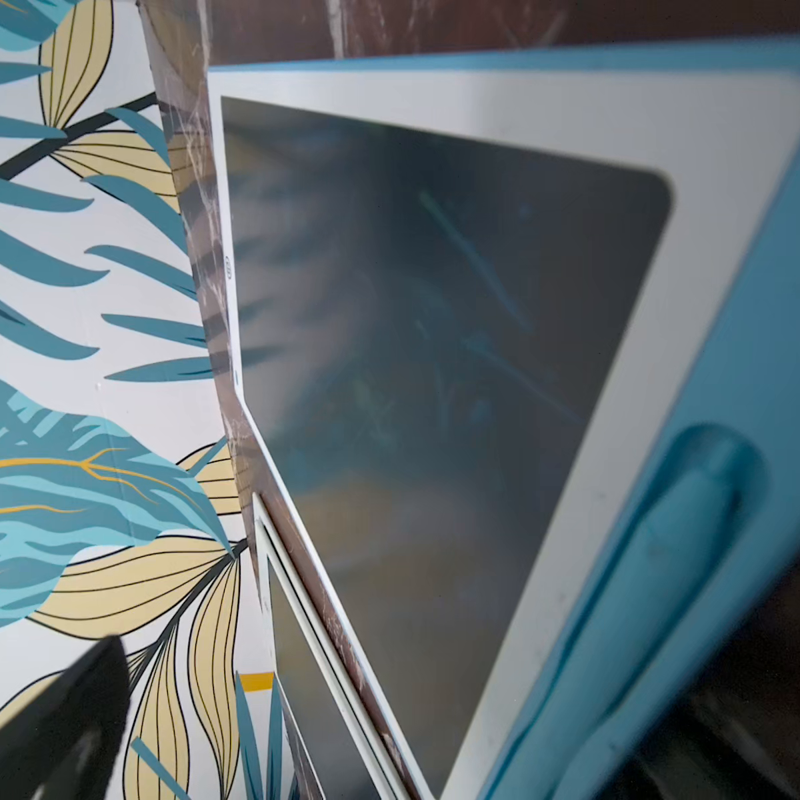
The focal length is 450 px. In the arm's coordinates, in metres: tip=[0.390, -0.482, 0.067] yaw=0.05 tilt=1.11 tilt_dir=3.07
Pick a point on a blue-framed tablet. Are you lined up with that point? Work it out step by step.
Blue-framed tablet: at (683, 187)
Where the gripper would land if lowered vertically: (481, 591)
Error right in the image: about 0.029 m
Error up in the image: about 0.084 m
Image right, in the arm's axes = (cos(yaw), sin(yaw)) = (cos(0.05), sin(0.05)) = (0.999, 0.050)
Image up, in the arm's axes = (-sin(yaw), cos(yaw)) = (-0.050, 0.999)
Move = error right * image right + error up * image up = 0.029 * (0.999, 0.050) + 0.084 * (-0.050, 0.999) = (0.025, 0.085) m
Goal = tip + move = (0.390, -0.482) + (0.025, 0.085) = (0.415, -0.397) m
Distance to move = sqrt(0.025^2 + 0.085^2) = 0.089 m
Lined up (within 0.02 m)? 0.089 >= 0.02, so no
